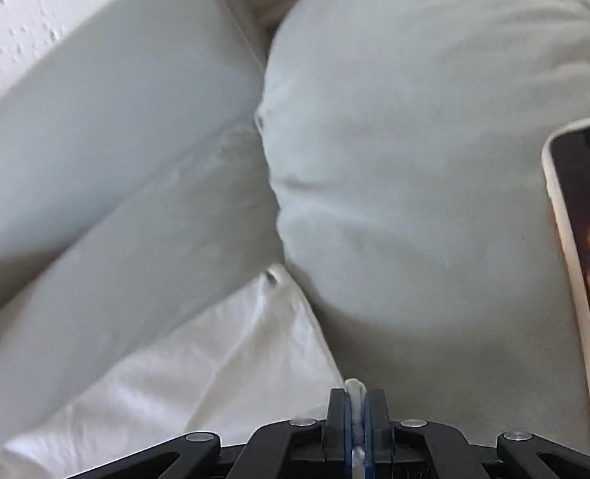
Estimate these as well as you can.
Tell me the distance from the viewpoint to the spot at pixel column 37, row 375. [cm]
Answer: 45.5 cm
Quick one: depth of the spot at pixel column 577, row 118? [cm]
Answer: 20.0 cm
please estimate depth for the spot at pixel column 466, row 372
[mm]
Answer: 202 mm
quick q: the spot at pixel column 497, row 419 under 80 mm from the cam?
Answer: No
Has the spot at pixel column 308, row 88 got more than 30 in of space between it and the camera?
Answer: No
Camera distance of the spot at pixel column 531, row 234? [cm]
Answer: 19.6 cm
